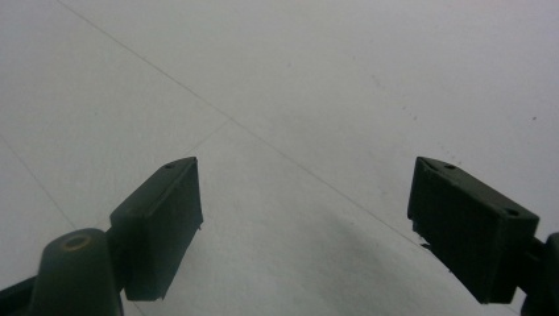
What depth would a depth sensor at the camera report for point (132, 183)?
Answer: 14.5 cm
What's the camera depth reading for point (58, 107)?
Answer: 17.3 cm
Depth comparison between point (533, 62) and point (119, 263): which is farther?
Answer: point (533, 62)
